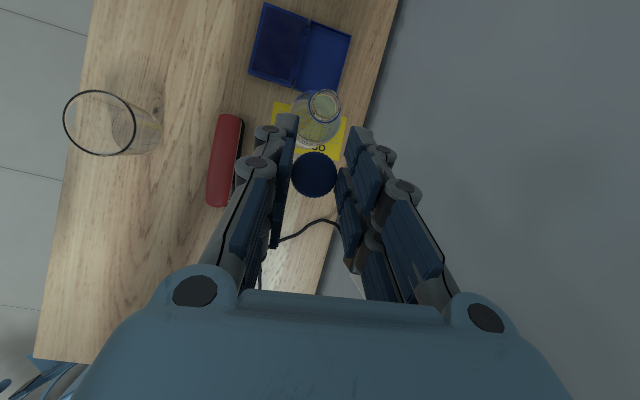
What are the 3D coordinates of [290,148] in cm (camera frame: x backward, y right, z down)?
(-11.1, -1.3, -2.2)

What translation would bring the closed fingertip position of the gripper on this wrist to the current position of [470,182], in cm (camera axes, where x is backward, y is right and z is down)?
(-4.4, 11.2, 0.3)

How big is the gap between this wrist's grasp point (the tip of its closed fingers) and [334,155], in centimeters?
31.7

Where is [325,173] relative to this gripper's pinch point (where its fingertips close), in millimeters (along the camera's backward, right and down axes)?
(-21, 4, -2)

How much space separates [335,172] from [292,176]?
0.093 feet

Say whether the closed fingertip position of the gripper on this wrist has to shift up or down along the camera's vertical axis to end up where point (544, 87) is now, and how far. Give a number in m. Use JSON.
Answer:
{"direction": "up", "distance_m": 0.051}

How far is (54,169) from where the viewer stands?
42.95 inches

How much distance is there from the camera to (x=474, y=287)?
0.545ft

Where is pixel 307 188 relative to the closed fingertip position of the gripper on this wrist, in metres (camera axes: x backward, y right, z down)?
(-0.021, -0.007, 0.008)

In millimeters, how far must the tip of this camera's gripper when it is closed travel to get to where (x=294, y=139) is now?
27

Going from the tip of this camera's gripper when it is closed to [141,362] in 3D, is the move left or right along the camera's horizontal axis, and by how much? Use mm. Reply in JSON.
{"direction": "left", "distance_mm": 25}

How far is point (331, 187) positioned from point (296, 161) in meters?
0.028

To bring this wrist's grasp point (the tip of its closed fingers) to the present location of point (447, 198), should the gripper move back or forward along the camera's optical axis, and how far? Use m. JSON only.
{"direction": "forward", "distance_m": 0.065}

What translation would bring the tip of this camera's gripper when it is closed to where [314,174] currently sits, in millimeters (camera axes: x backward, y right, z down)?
(-21, -3, -1)

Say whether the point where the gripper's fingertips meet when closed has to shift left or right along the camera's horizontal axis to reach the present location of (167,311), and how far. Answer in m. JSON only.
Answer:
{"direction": "left", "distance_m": 0.025}

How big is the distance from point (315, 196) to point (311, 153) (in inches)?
1.10

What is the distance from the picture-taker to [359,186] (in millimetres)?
122

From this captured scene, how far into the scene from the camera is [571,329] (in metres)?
0.113

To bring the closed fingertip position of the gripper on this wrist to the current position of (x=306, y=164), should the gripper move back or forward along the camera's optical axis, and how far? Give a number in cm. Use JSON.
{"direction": "forward", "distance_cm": 1.9}

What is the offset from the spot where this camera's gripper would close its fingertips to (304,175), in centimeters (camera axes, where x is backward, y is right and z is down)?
(-2.0, -0.9, 0.0)
